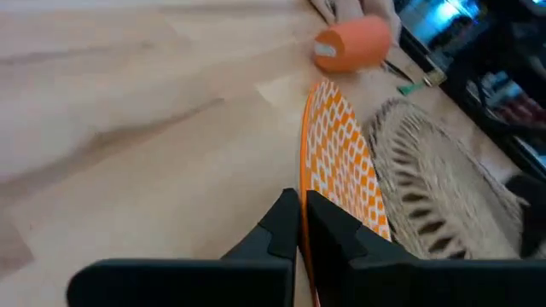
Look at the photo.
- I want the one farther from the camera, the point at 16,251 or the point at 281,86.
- The point at 281,86
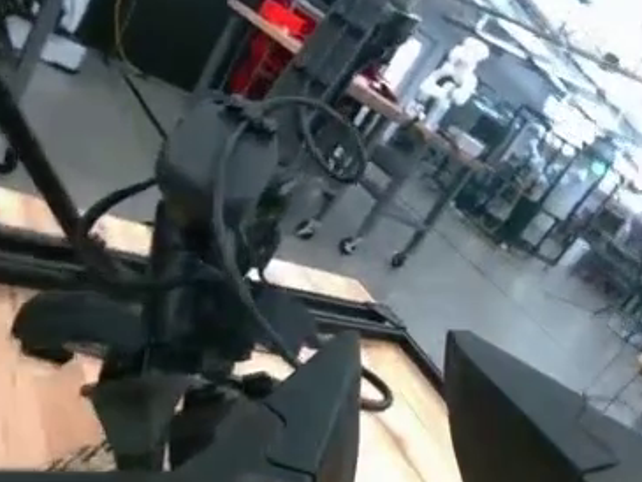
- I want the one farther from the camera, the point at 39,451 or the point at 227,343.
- The point at 39,451
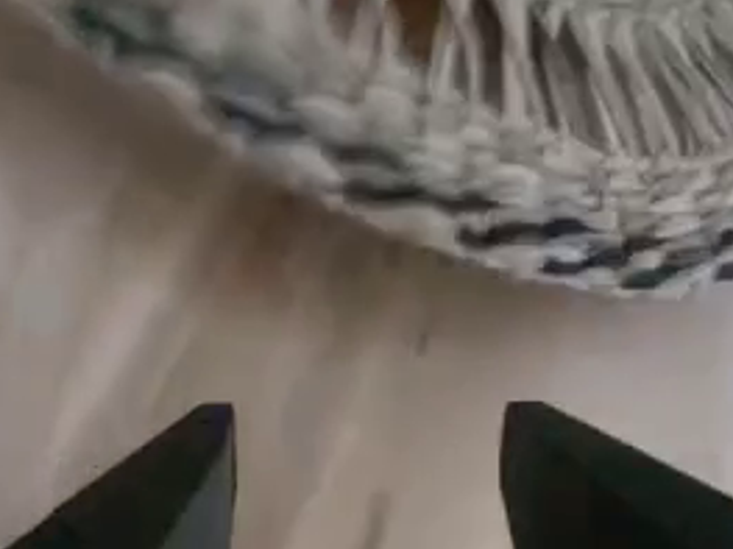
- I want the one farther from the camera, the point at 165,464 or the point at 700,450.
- The point at 700,450
